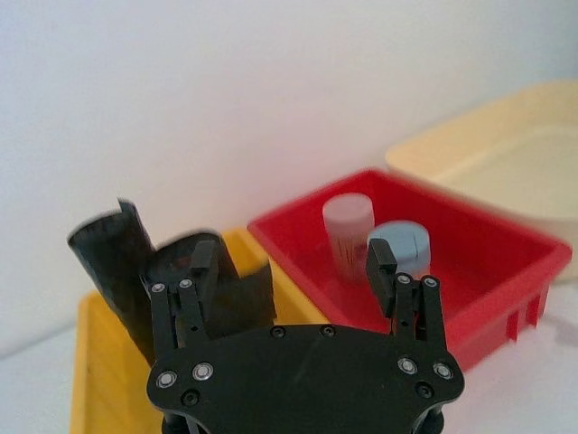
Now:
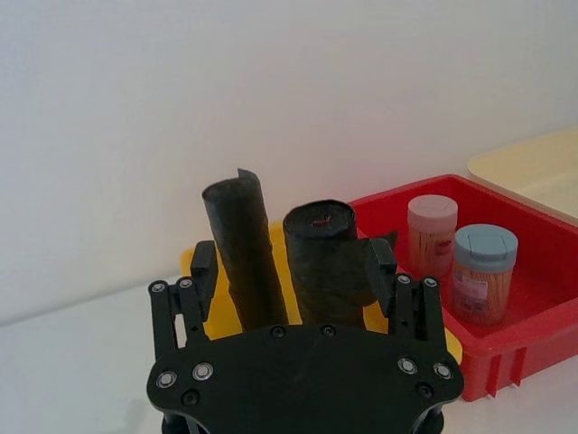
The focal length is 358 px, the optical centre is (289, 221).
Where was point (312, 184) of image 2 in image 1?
[229, 198]
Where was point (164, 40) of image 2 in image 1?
[20, 60]
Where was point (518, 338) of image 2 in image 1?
hidden
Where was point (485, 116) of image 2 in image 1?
[400, 103]
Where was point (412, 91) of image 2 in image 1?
[320, 87]
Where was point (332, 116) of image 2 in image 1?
[238, 123]
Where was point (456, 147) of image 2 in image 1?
[376, 138]
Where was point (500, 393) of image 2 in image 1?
hidden
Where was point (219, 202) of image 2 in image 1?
[89, 245]
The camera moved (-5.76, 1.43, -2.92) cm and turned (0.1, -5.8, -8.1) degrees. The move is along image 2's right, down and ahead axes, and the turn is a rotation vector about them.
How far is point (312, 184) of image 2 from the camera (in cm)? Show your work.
Match in image 1: (229, 198)
Lens distortion: small
Corrected for the turn = (229, 198) rotated by (-0.1, 5.8, 8.1) degrees = (269, 193)
Parallax in x = 269 - 312 = -43 px
Pixels from centre = 269 - 289 = -20 px
Depth = (focal length · move right - pixels from centre · move ahead) / parallax = (358 · (-5.76) - (-20) · (-2.92)) / (-43) = (-2062.08 - 58.4) / (-43) = -2120.48 / (-43) = 49.3 cm
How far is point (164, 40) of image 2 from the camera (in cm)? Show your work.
Match in image 1: (20, 60)
Lens distortion: small
Corrected for the turn = (20, 60) rotated by (-0.1, 5.8, 8.1) degrees = (96, 39)
Parallax in x = 96 - 164 = -68 px
Pixels from centre = 96 - 289 = -193 px
Depth = (focal length · move right - pixels from centre · move ahead) / parallax = (358 · (-5.76) - (-193) · (-2.92)) / (-68) = (-2062.08 - 563.56) / (-68) = -2625.64 / (-68) = 38.6 cm
